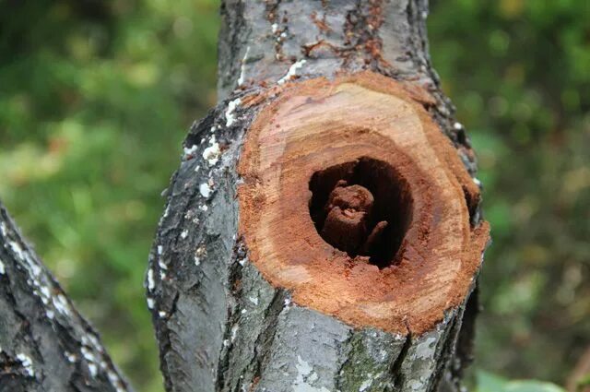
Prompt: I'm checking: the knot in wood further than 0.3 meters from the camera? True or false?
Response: True

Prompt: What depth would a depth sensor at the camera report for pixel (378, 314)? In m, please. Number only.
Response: 0.338

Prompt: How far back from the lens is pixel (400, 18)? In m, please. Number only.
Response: 0.421

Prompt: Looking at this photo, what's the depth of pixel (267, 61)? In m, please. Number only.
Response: 0.403

